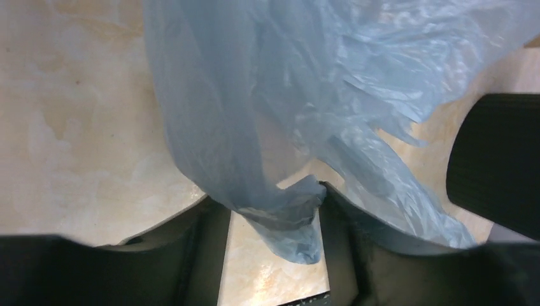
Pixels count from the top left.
What's the depth to point <399, 254>? Reply in plain English. Answer: Point <399, 254> sits about 57mm away.
Tell me if point <76, 29> is nearer to the camera than 210mm. Answer: Yes
How far is point <342, 264> located from point <41, 77>? Reply in plain English. Answer: Looks like 145mm.
When you look at this picture and think about how far things are from the camera, which would you say is nearer, point <212, 244> or point <41, 77>? Reply in plain English. Answer: It looks like point <212, 244> is nearer.
Where along the depth axis is point <79, 239>, counting from the camera? Reply in plain English. Answer: I'd say 144mm.
Please compare point <342, 264> and point <40, 131> and say which is nearer to the camera. Reply in plain English. Answer: The closer one is point <342, 264>.
